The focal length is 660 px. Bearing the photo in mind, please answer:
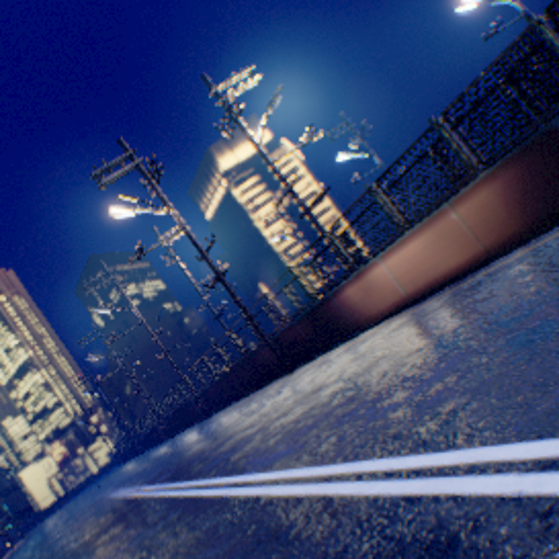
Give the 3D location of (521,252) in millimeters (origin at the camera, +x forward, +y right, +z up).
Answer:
(11142, 3524, 318)

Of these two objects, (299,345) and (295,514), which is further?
(299,345)

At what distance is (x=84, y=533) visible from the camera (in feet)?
46.2

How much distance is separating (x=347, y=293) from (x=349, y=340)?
144 centimetres

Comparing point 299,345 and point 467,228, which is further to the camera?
point 299,345

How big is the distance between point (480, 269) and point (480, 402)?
9162 mm

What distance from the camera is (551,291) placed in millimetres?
6303

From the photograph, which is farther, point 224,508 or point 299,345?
point 299,345

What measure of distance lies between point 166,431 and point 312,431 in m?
38.4

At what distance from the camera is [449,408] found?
14.9 ft

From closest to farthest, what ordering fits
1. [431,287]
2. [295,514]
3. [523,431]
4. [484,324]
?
[523,431] < [295,514] < [484,324] < [431,287]

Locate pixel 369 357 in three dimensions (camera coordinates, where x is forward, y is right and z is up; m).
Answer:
(10.80, 1.31, -1.29)

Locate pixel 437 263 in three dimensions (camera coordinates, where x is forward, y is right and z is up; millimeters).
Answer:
(14220, 2977, 230)

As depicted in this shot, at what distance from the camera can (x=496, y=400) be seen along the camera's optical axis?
160 inches

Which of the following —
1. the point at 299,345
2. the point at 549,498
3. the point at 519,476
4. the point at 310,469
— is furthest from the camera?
the point at 299,345

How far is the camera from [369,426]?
5.57m

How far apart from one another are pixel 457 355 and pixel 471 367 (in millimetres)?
869

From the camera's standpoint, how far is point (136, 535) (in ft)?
27.0

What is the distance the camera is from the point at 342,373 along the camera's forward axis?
1103cm

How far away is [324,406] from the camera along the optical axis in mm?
8592

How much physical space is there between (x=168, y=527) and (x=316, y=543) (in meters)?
4.19

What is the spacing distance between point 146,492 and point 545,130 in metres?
9.99

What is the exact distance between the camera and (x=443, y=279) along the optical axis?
14350 millimetres
